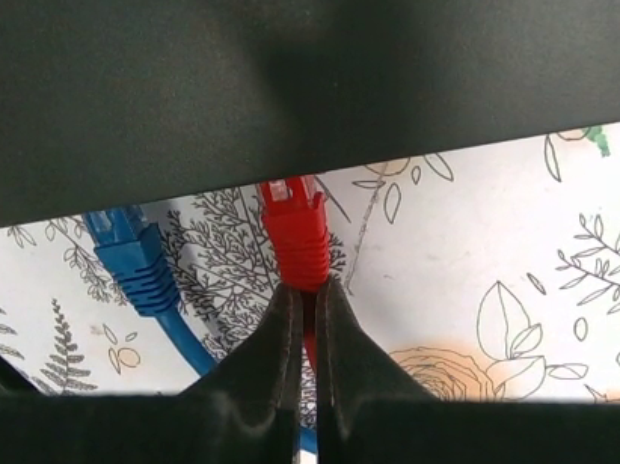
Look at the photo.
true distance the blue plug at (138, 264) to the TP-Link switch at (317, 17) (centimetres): 8
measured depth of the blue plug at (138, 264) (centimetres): 15
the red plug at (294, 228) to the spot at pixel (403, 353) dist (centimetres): 5
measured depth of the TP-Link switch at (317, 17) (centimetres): 10
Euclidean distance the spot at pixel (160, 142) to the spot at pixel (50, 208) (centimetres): 3
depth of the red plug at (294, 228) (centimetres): 14
